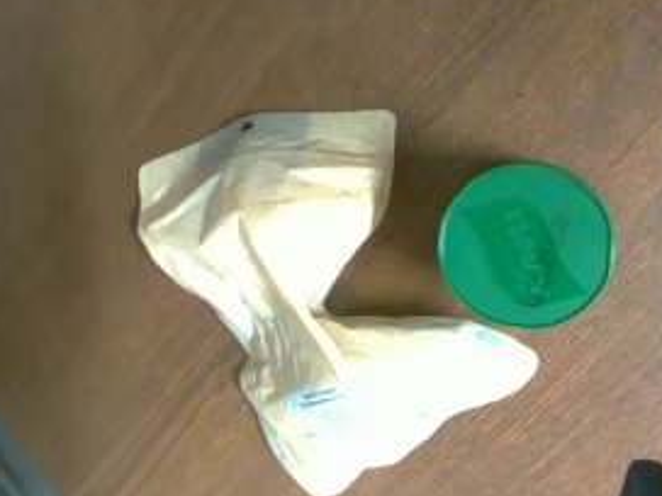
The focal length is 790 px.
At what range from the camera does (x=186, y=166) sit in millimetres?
443

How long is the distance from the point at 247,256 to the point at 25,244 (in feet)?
0.598

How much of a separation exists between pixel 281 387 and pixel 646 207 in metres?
0.193

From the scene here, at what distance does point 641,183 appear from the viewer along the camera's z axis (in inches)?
15.39

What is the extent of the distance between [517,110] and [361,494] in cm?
21.8

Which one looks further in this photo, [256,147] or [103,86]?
[103,86]

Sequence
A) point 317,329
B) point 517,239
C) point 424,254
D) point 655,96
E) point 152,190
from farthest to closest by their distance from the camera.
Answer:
point 152,190 > point 424,254 > point 655,96 > point 317,329 > point 517,239

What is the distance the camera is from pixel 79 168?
1.537ft

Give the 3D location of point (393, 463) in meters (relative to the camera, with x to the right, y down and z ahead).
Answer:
(0.031, 0.114, 0.433)

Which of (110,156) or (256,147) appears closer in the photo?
(256,147)

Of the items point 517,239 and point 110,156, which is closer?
point 517,239

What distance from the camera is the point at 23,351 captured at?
49.0 centimetres

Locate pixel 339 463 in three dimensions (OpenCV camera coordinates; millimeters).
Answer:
(3, 111, 417)

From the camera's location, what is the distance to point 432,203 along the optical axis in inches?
16.39

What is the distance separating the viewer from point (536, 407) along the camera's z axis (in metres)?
0.412

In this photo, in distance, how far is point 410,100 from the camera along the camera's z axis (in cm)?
41.4

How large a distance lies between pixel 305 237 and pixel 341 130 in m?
0.068

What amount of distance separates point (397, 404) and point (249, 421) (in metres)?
0.108

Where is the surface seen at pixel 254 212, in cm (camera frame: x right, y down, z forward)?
(-3.7, -1.7, 37.3)

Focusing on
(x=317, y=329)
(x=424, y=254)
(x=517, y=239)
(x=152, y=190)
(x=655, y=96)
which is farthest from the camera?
(x=152, y=190)

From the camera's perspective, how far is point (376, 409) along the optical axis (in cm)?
38.2

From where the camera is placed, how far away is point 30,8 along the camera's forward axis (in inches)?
18.47

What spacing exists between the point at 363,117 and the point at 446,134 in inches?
1.68
